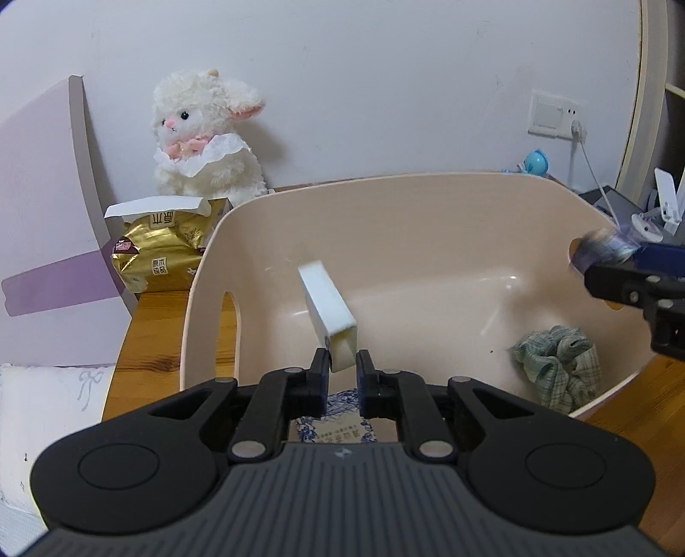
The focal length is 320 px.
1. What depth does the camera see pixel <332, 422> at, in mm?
192 mm or so.
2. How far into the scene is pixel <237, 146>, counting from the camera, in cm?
Maybe 34.6 cm.
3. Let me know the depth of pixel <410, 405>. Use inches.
3.1 in.
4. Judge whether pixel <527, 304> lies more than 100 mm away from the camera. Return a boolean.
True
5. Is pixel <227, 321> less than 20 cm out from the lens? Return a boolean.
False
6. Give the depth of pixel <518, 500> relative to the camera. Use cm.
Estimated at 4.0 cm.
